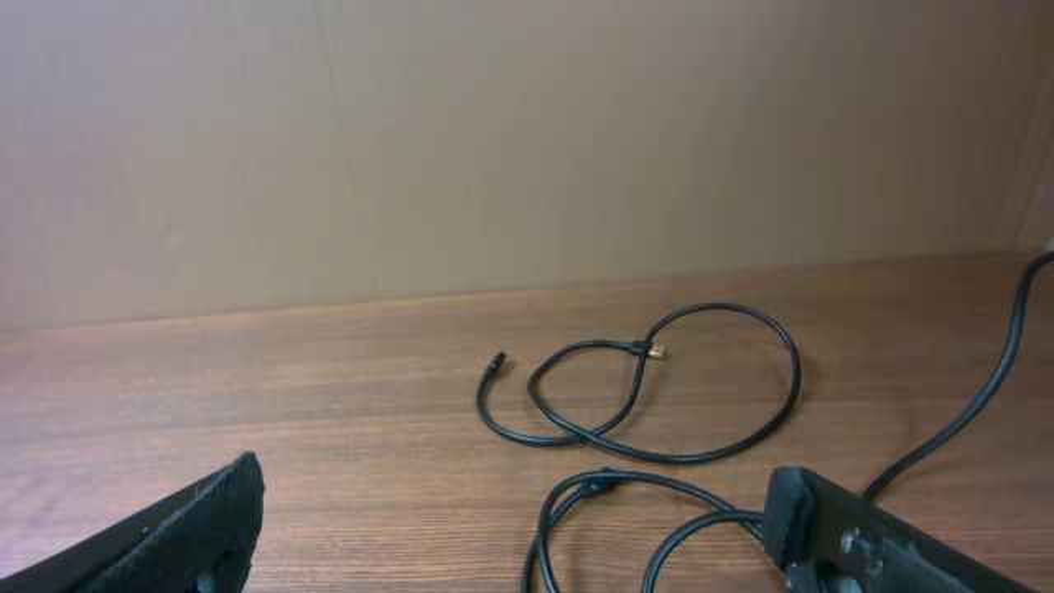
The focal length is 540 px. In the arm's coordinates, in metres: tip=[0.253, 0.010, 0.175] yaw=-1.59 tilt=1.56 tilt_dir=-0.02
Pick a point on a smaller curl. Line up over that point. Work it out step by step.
Smaller curl: at (610, 478)
Where the gripper would land: below the picture
Offset right in the picture ≈ 0.036 m
Offset up in the picture ≈ 0.190 m
Picture right, in the arm's axes = (cos(yaw), sin(yaw)) = (cos(-1.59), sin(-1.59)) = (-0.019, -1.000)
Picture up, in the arm's axes = (-sin(yaw), cos(yaw)) = (1.000, -0.019)
Move = offset right × picture right + offset up × picture up = 0.036 × (-0.019, -1.000) + 0.190 × (1.000, -0.019) = (0.189, -0.040) m
New position = tip + move = (0.253, 0.010) + (0.189, -0.040) = (0.442, -0.030) m
Distance to move = √(0.189² + (-0.040)²) = 0.193 m
Already lined up (within 0.02 m)? 0.193 ≥ 0.02, so no
